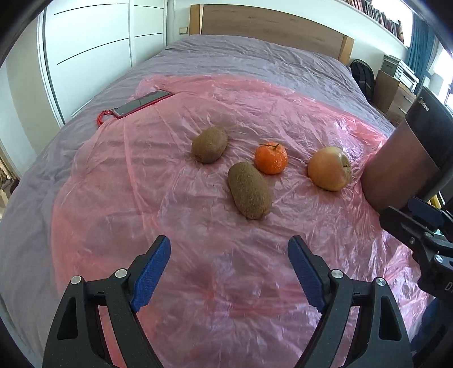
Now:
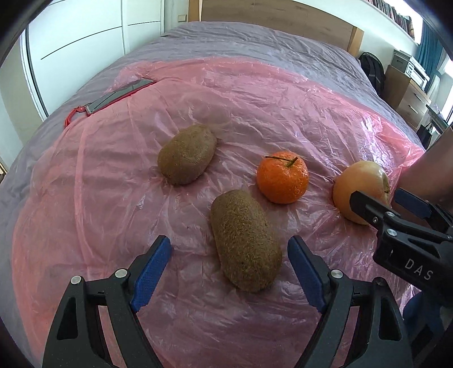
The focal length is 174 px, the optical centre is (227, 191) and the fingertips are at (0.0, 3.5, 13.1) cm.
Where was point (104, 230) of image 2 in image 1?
[155, 189]
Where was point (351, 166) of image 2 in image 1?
[319, 151]
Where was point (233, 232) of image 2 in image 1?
[243, 180]
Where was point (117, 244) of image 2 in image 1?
[167, 196]
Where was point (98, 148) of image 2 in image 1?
[141, 140]
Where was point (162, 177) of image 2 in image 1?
[194, 158]
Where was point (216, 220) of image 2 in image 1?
[232, 177]
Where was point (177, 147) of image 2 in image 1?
[206, 139]
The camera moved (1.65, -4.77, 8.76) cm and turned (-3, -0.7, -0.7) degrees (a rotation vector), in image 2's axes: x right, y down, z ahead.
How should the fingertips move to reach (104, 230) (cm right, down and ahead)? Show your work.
Match in image 1: (155, 189)
Lens distortion: too large to triangulate
Depth by eye: about 11.6 cm
Right of the camera: about -10.2 cm
Down from the camera: about 3.3 cm
Offset = (right, down, depth) - fingertips = (-10.2, 3.3, 11.6) - (0.0, 3.5, 13.1) = (-10.2, -0.2, -1.5) cm
Between the fingers? no
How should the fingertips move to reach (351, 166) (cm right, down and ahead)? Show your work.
Match in image 1: (319, 151)
Lens distortion: too large to triangulate
Depth by eye: about 14.3 cm
Right of the camera: about 12.6 cm
Down from the camera: about -2.5 cm
Offset = (right, down, depth) - fingertips = (12.6, -2.5, 14.3) - (0.0, 3.5, 13.1) = (12.6, -6.0, 1.2) cm
Between the fingers? no
